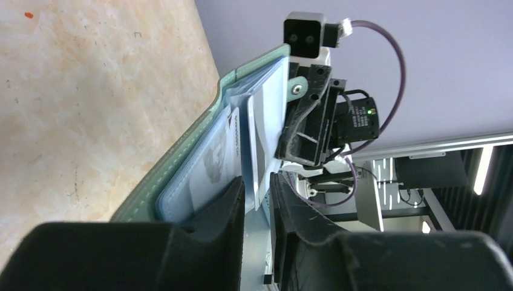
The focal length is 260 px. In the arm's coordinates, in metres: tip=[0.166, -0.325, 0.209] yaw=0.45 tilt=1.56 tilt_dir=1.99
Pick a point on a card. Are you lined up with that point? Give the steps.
Card: pixel (252, 145)
Going straight down, the gripper lands at: (11, 219)
Gap right in the picture: about -0.013 m (measured in the arm's xy plane; from this camera angle, the point appears right of the landing spot)
Gap up in the picture: about 0.014 m
Picture right, in the arm's axes = (cos(yaw), sin(yaw)) = (cos(0.45), sin(0.45)) = (0.900, 0.435)
Picture up, in the arm's axes = (-sin(yaw), cos(yaw)) = (-0.435, 0.900)
Move = gap right * picture right + gap up * picture up = -0.013 * (0.900, 0.435) + 0.014 * (-0.435, 0.900) = (-0.018, 0.007) m
Goal = tip + move = (0.166, -0.325) + (-0.018, 0.007) = (0.148, -0.318) m
Distance to move = sqrt((-0.018)^2 + 0.007^2) = 0.019 m
Lined up (within 0.02 m)? 0.019 < 0.02, so yes
